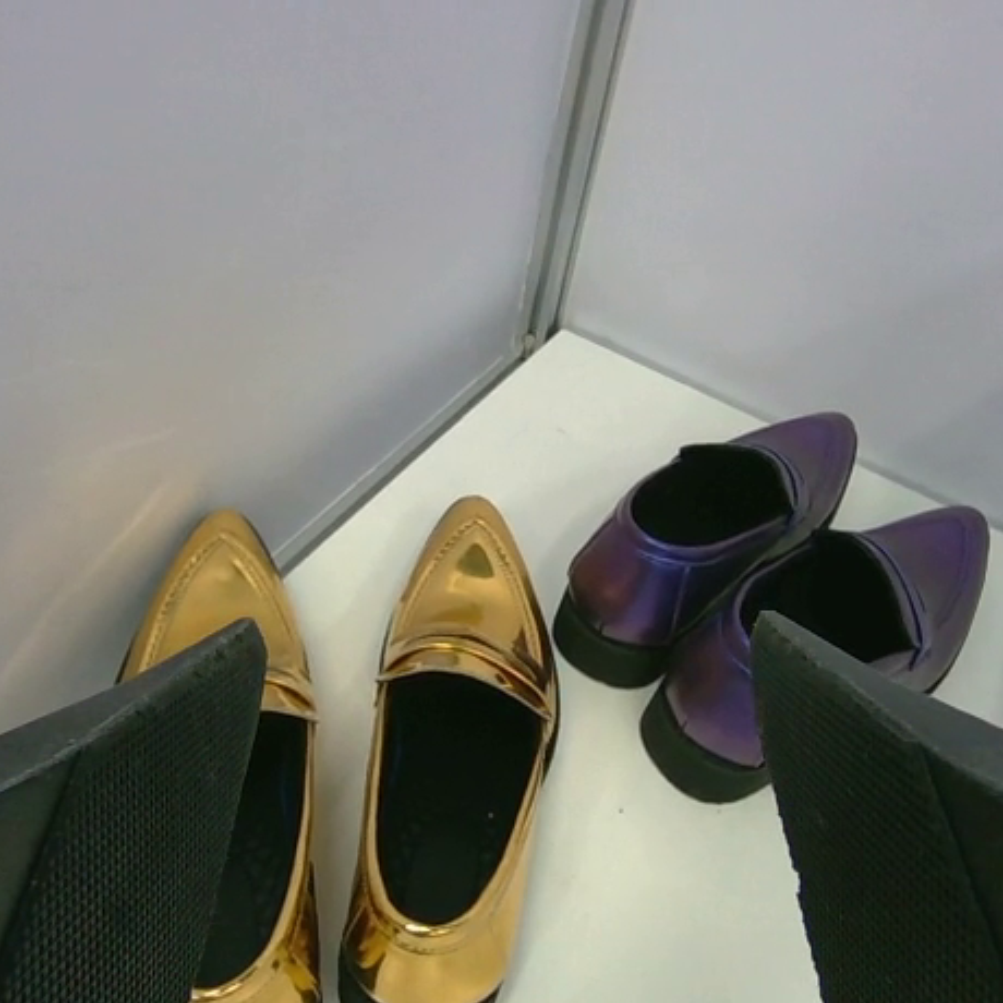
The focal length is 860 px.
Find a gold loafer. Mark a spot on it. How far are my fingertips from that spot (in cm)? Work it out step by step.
Where the fingertips would meet: pixel (498, 635), depth ≈ 14.9 cm
Gold loafer: pixel (465, 692), depth ≈ 38.5 cm
Forward = object depth − fingertip depth = 38.5 − 14.9 = 23.6 cm
Right of the fingertips ≈ -1.8 cm
Down from the fingertips ≈ 5.5 cm
Straight-line distance = √(forward² + right² + down²) = √(23.6² + (-1.8)² + 5.5²) = 24.3 cm
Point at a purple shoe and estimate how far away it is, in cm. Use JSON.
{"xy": [738, 502], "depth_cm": 49.9}
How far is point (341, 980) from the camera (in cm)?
34.4
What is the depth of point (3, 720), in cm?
41.5
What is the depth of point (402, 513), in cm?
56.1
